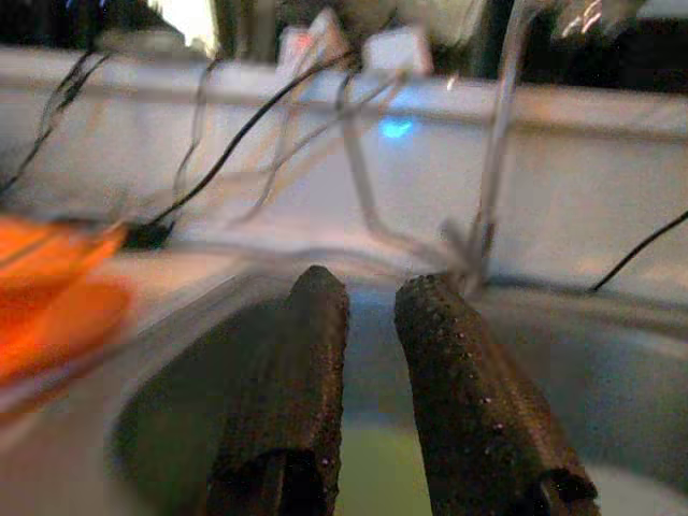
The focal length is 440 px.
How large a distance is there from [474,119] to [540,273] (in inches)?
8.01

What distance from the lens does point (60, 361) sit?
24.3 centimetres

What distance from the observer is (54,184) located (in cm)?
59.8

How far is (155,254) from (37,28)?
0.390 meters

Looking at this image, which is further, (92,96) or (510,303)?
(92,96)

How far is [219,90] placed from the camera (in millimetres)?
528

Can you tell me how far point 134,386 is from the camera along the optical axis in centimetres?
24.5

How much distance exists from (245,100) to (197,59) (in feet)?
0.234

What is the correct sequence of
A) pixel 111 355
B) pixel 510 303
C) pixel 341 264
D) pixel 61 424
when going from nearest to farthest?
pixel 61 424 < pixel 111 355 < pixel 510 303 < pixel 341 264

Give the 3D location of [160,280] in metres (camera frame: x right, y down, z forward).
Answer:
(-0.189, 0.028, 0.443)

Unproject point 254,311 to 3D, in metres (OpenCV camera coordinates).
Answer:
(-0.086, 0.056, 0.412)

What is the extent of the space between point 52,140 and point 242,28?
0.999ft

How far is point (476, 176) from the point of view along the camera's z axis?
0.506m

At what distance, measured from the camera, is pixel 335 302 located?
8.6 centimetres

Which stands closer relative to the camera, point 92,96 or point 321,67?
point 321,67

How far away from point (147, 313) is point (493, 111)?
1.275 ft

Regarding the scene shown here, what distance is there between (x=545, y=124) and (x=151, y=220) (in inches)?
19.59

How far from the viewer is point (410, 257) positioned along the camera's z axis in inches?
20.83

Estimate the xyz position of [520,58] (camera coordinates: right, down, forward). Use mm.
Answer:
(177, -195, 429)

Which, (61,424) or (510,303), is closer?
(61,424)

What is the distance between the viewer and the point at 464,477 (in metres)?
0.061

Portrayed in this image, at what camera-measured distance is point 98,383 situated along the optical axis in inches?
9.35

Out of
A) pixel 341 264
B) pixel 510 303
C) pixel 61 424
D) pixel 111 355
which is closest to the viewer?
pixel 61 424
